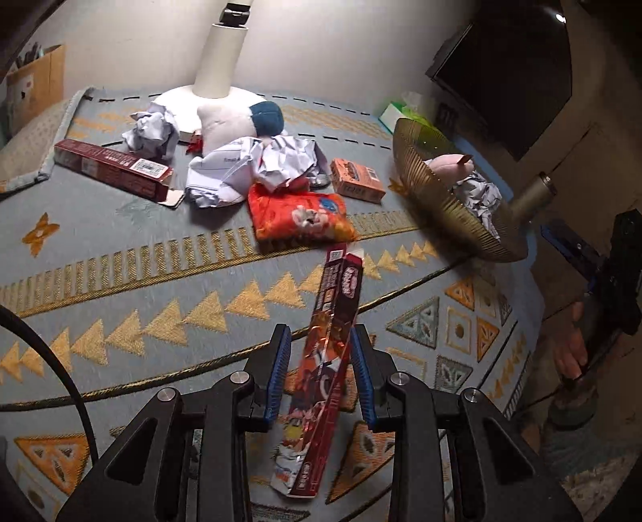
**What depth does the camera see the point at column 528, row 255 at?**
About 46.7 centimetres

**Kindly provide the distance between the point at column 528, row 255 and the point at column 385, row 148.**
About 47.0 centimetres

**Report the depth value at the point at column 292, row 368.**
About 14.0 centimetres

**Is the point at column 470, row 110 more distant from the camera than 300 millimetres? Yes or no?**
Yes

